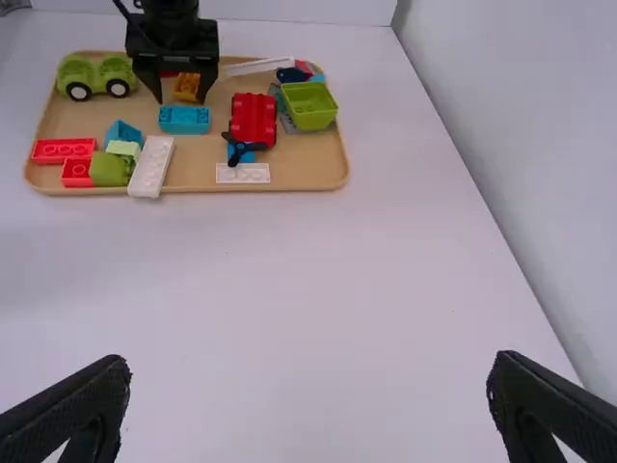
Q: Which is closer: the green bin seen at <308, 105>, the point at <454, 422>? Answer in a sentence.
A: Depth-wise, of the green bin seen at <308, 105> and the point at <454, 422>, the nearer is the point at <454, 422>.
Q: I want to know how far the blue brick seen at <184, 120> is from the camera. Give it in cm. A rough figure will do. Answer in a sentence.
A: Judging by eye, the blue brick seen at <184, 120> is 48 centimeters from the camera.
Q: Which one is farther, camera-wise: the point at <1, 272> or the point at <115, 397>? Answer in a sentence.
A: Seen from the camera, of the point at <1, 272> and the point at <115, 397> the further one is the point at <1, 272>.
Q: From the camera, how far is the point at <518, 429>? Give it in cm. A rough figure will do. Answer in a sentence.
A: In camera coordinates, the point at <518, 429> has a depth of 8 centimeters.
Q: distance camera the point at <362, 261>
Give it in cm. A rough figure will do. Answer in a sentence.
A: From where the picture was taken, the point at <362, 261> is about 43 centimeters away.
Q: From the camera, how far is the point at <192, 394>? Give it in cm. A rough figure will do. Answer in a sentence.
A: The point at <192, 394> is at a depth of 33 centimeters.
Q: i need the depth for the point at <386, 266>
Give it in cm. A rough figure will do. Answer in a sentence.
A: Measured from the camera, the point at <386, 266> is 43 centimeters away.
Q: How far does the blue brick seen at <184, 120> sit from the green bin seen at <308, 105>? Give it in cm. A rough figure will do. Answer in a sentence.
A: Measured point to point, the green bin seen at <308, 105> and the blue brick seen at <184, 120> are 17 centimeters apart.
